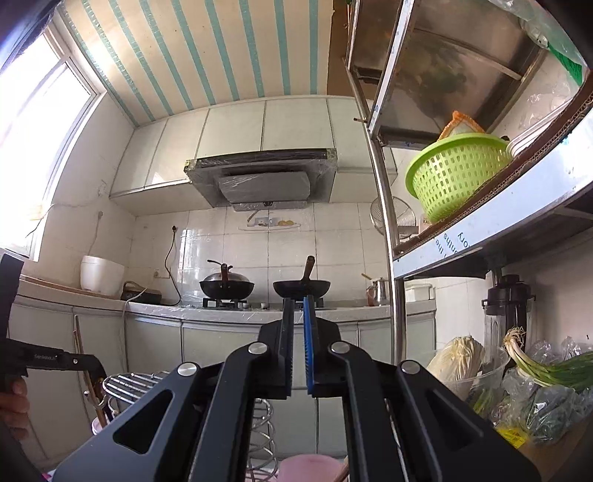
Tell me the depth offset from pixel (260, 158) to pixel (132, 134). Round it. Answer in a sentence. From the viewpoint, pixel (132, 134) is farther than pixel (260, 158) by approximately 0.3 m.
